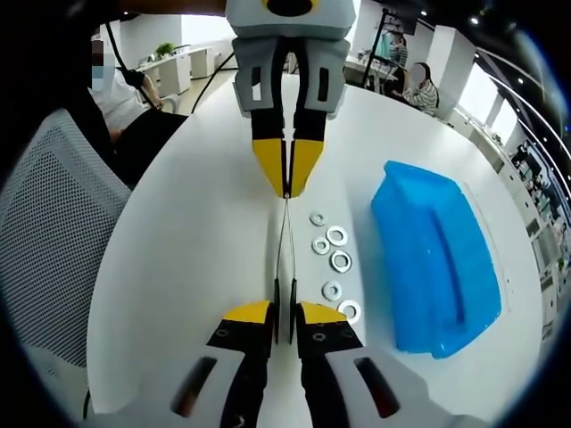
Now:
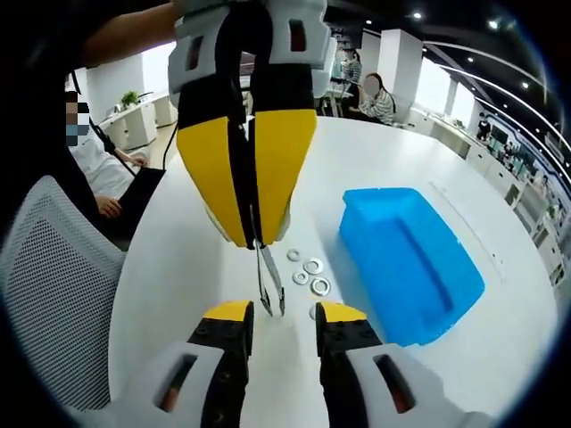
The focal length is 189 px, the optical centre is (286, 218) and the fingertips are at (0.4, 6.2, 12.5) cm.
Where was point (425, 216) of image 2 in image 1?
[460, 214]
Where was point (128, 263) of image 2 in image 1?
[132, 202]
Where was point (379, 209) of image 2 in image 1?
[417, 191]
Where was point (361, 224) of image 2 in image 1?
[396, 202]
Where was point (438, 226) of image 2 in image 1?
[471, 229]
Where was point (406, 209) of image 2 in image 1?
[443, 201]
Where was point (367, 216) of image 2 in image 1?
[404, 195]
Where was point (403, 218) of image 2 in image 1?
[437, 210]
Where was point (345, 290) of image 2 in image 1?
[366, 270]
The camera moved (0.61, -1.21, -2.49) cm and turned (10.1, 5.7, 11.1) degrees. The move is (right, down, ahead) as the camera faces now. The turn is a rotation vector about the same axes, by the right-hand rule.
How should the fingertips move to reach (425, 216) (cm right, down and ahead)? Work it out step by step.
Same point in image 1: (460, 214)
Lens distortion: too large to triangulate
Depth ≈ 19.6 cm
Right of the camera ≈ 17.9 cm
Down from the camera ≈ -0.3 cm
Offset = (right, down, depth) - fingertips = (17.9, -0.3, 19.6) - (0.4, 6.2, 12.5) = (17.5, -6.5, 7.1) cm
Would the fingertips close on that exact spot? no
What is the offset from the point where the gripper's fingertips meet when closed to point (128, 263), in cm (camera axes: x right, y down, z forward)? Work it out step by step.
Same point in image 1: (132, 202)
Lens distortion: too large to triangulate
Depth ≈ 16.3 cm
Right of the camera ≈ -19.1 cm
Down from the camera ≈ 5.5 cm
Offset = (right, down, depth) - fingertips = (-19.1, 5.5, 16.3) - (0.4, 6.2, 12.5) = (-19.5, -0.7, 3.8) cm
Would the fingertips close on that exact spot? no
